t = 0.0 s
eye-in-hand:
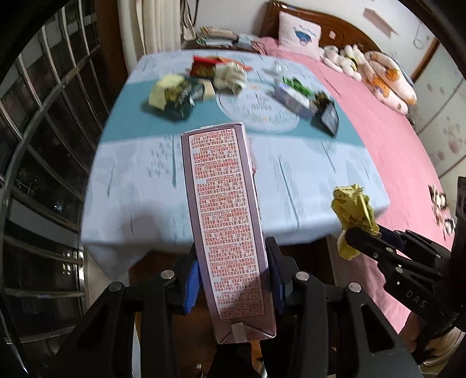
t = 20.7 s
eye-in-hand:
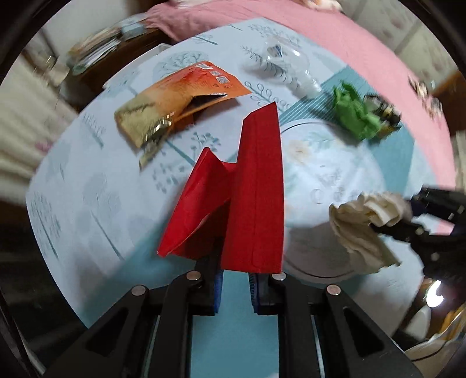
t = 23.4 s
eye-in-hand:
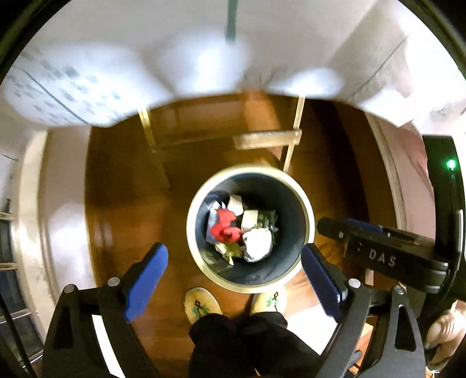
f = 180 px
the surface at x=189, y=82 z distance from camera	9.1 centimeters
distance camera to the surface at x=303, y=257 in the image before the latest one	15.6 centimeters
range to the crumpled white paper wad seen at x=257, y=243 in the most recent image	39.4 centimeters
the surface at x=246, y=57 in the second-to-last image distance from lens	20.9 centimeters
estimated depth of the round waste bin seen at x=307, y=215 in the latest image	32.2 centimeters
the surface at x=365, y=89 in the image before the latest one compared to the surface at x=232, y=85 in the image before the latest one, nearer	The surface at x=232, y=85 in the image before the latest one
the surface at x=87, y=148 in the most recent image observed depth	46.5 centimeters
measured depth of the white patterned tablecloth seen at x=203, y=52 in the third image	6.8 centimeters
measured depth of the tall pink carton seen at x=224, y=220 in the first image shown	9.1 centimeters
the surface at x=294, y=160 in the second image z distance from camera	17.6 centimeters
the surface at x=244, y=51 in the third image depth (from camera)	7.1 centimeters
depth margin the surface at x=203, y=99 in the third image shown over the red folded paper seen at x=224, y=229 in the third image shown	21.5 centimeters
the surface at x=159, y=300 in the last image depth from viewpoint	47.5 centimeters
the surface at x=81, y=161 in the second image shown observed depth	15.9 centimeters
